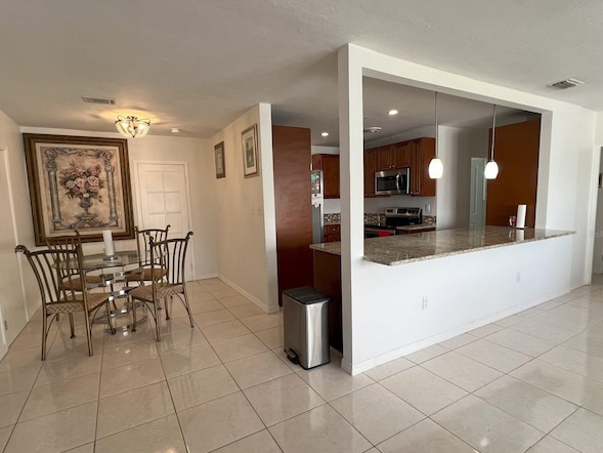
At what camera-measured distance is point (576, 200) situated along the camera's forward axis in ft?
13.8

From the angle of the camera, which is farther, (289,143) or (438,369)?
(289,143)

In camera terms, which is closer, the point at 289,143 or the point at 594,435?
the point at 594,435

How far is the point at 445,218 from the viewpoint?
5.21 m

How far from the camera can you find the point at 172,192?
5.07 meters

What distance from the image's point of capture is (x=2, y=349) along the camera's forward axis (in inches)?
109

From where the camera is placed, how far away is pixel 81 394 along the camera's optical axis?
7.27 ft

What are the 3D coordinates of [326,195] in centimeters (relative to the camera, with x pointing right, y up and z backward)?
(45, 57, -586)

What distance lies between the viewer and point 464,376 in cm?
233

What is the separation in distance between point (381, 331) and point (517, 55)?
2.33 metres

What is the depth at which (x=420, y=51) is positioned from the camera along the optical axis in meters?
2.28

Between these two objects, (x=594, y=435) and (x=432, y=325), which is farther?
(x=432, y=325)

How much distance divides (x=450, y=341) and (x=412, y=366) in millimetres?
645

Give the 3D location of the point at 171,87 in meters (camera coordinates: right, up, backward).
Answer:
(-1.14, 1.21, -2.80)

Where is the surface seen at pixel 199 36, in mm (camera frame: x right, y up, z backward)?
(-623, 1154, -1954)

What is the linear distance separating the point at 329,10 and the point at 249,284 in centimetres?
324

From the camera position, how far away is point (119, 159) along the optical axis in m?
4.65

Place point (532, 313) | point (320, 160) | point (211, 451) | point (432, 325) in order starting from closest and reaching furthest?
1. point (211, 451)
2. point (432, 325)
3. point (532, 313)
4. point (320, 160)

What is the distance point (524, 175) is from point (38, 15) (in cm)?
487

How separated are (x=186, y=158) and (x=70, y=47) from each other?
3.12 m

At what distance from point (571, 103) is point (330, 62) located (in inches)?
132

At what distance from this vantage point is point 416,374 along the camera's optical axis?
7.77 ft

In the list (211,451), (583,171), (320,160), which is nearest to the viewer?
(211,451)
